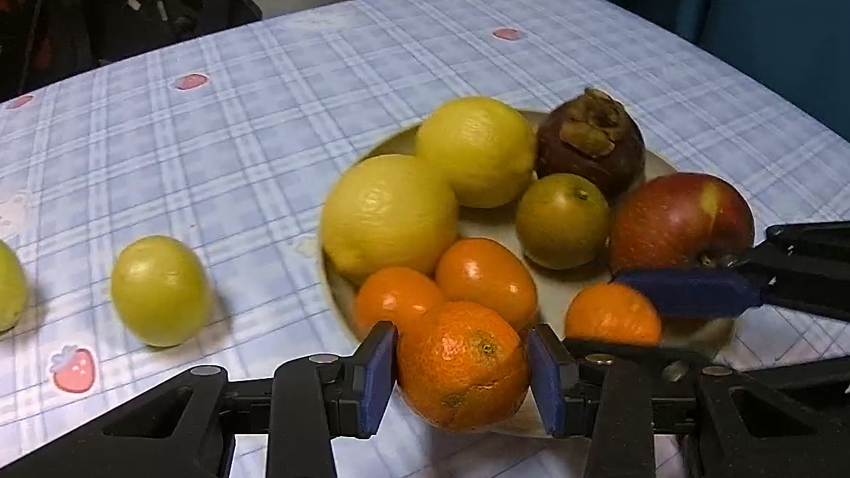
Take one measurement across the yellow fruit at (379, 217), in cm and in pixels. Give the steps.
Real size ≈ 5.6 cm
Endpoints: (320, 226), (457, 207)
Apparent size = √((457 − 320)² + (226 − 207)²) = 138 px
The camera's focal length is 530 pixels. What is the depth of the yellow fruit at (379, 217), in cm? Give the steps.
Depth = focal length × real size / apparent size = 530 × 5.6 / 138 = 21.5 cm
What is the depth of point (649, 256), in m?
0.211
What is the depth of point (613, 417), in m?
0.080
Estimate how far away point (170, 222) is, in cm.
25.4
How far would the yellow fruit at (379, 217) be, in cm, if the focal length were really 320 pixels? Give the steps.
Depth = focal length × real size / apparent size = 320 × 5.6 / 138 = 13.0 cm
